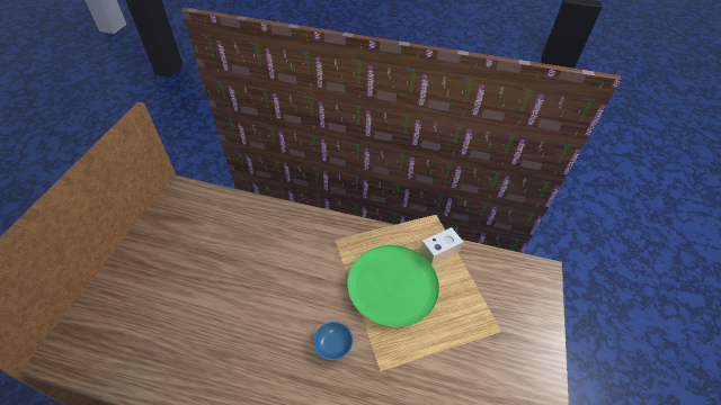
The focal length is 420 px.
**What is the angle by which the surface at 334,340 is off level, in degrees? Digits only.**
1

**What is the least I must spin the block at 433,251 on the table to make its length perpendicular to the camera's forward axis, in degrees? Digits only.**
28

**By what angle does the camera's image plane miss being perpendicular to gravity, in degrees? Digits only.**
40

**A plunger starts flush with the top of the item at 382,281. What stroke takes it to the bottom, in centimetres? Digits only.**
1.4

